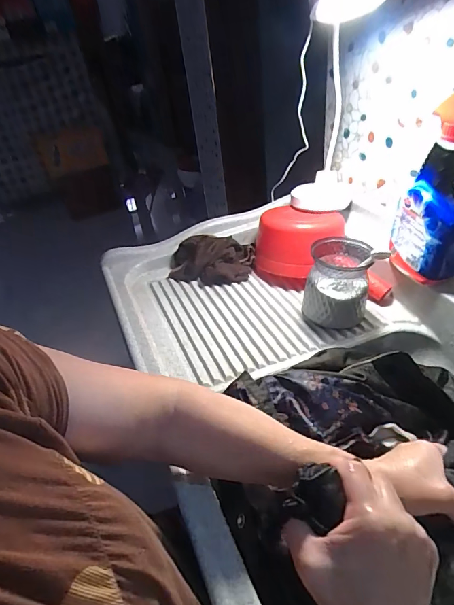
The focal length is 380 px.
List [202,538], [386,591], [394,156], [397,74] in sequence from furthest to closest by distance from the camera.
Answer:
[394,156], [397,74], [202,538], [386,591]

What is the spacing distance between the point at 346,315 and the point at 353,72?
0.464 meters

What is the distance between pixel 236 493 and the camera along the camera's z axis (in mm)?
474

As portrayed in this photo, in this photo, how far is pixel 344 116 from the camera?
2.527 feet

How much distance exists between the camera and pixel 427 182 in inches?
22.02

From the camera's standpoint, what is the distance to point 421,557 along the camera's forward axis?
0.880 ft

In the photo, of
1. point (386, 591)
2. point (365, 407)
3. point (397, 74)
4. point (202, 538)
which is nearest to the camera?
point (386, 591)

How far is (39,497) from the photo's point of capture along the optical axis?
0.216m

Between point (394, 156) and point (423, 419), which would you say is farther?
point (394, 156)

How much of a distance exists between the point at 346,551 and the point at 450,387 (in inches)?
17.03

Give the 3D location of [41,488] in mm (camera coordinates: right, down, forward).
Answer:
(-107, 107, 220)

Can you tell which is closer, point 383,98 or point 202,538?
point 202,538

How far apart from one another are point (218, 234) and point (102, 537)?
26.67 inches

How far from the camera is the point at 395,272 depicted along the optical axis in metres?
0.672

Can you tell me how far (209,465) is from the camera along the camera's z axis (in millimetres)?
368

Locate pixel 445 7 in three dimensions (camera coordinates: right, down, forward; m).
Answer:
(0.295, -0.399, 0.516)

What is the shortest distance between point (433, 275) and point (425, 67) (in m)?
0.310

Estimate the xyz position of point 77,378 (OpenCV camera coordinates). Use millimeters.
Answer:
(-121, 62, 310)

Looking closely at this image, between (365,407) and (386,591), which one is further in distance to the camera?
(365,407)

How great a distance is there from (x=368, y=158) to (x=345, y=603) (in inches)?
29.58

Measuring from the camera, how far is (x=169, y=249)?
0.813m

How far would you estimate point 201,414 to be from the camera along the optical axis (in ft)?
1.173

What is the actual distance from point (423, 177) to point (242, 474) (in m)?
0.483
